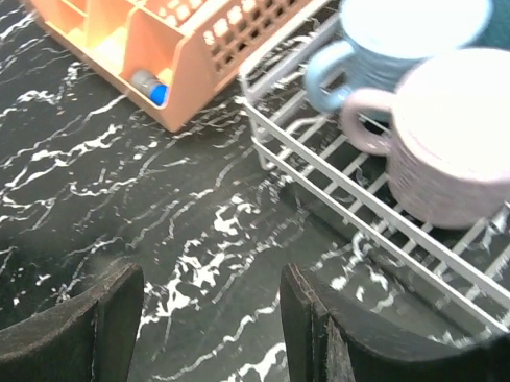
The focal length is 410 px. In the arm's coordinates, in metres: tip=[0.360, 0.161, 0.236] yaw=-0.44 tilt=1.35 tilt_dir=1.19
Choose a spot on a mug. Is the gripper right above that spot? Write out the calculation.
Mug: at (478, 130)
Going straight down, the gripper lands at: (276, 359)
Gap right in the picture ≈ 0.143 m
Gap up in the picture ≈ 0.107 m
Picture right, in the arm's axes = (cos(yaw), sin(yaw)) = (cos(-0.44), sin(-0.44)) = (0.905, -0.426)
Picture up, in the arm's axes = (-sin(yaw), cos(yaw)) = (0.426, 0.905)
Move = gap right × picture right + gap up × picture up = 0.143 × (0.905, -0.426) + 0.107 × (0.426, 0.905) = (0.175, 0.036) m
Goal = tip + move = (0.360, 0.161) + (0.175, 0.036) = (0.535, 0.197) m
Distance to move = √(0.175² + 0.036²) = 0.179 m
Lined up (within 0.02 m)? 0.179 ≥ 0.02, so no
